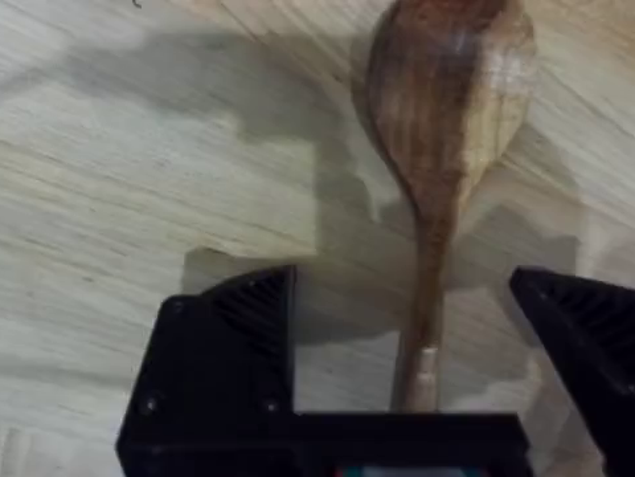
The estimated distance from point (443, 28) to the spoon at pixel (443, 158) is 2.0 inches.
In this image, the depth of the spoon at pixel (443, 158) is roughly 8.0 inches.
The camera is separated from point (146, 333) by 7.9 inches.
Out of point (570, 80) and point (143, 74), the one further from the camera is point (570, 80).
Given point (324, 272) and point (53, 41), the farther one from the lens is point (324, 272).
